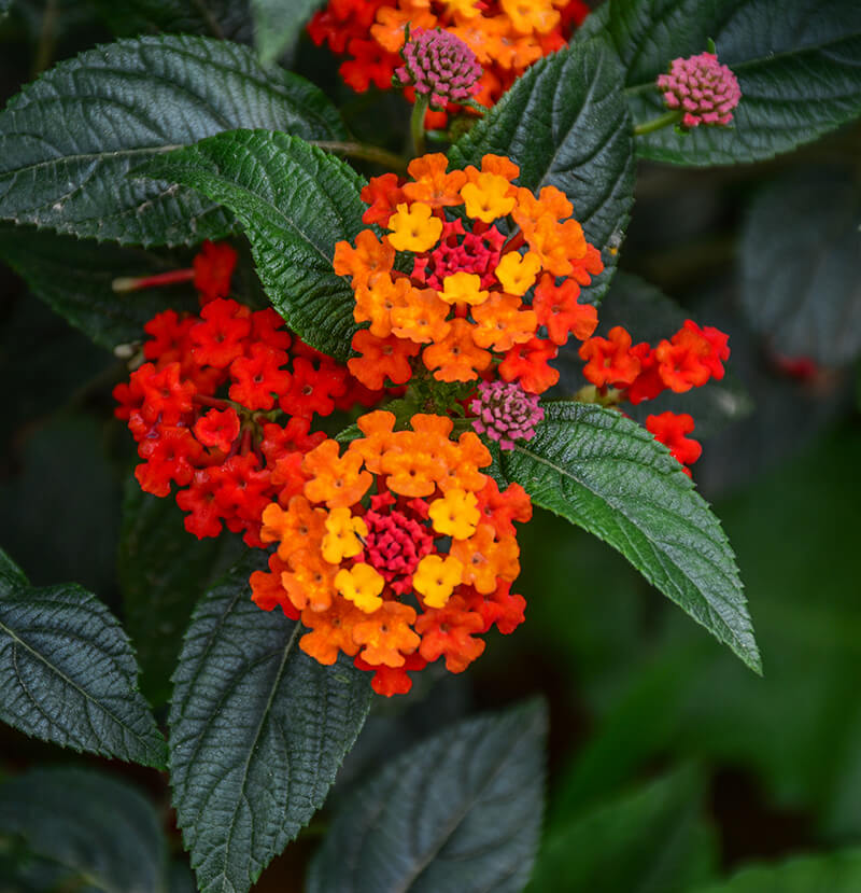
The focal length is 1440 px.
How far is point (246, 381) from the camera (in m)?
0.20
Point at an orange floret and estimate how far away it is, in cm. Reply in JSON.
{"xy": [335, 476], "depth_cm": 18.9}
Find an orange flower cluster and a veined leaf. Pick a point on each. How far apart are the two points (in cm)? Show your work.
Orange flower cluster: at (395, 550), depth: about 18.8 cm
Veined leaf: at (254, 731), depth: about 20.6 cm
Difference in the image plane: about 3.4 cm
Depth difference = 20.6 - 18.8 = 1.8 cm
Straight-line distance = sqrt(difference in the image plane^2 + depth difference^2) = sqrt(3.4^2 + 1.8^2) = 3.8 cm
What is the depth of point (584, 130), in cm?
21.4
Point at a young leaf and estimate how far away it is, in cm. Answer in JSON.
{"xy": [637, 511], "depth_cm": 19.5}
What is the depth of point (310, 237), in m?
0.20
